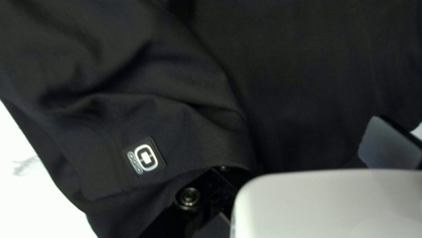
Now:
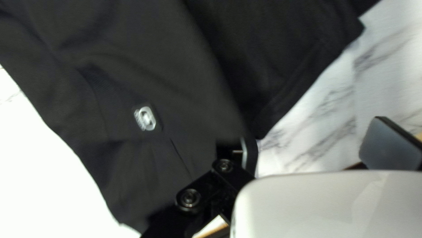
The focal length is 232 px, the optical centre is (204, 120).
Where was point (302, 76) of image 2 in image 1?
hidden
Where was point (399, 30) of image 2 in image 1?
out of view
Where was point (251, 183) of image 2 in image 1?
on the gripper
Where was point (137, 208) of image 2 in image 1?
out of view
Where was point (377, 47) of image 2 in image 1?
out of view
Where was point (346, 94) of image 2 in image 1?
hidden
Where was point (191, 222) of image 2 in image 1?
on the gripper
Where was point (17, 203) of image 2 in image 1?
out of view
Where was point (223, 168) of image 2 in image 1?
on the gripper
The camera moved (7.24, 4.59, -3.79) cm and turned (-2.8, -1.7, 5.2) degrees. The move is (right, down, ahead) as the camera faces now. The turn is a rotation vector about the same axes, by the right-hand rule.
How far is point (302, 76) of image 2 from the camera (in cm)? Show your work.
Same point in image 1: hidden, so can't triangulate
Estimated depth ≈ 26.1 cm
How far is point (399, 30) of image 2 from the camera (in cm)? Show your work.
Same point in image 1: out of view, so can't triangulate
Estimated depth ≈ 27.5 cm
